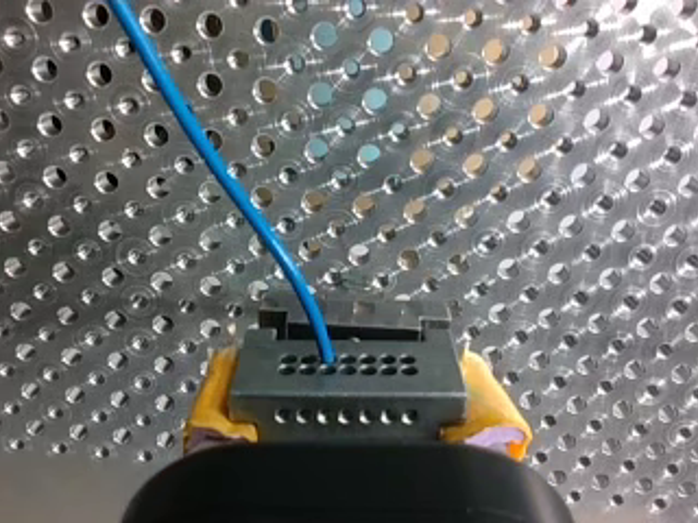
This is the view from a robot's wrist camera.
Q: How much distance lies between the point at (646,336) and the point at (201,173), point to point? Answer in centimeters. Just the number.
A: 19.3
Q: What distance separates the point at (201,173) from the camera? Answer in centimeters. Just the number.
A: 25.3
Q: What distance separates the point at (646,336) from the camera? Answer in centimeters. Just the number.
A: 27.5
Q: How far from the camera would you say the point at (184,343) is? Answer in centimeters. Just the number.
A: 28.4
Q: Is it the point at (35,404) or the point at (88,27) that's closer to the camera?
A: point at (88,27)
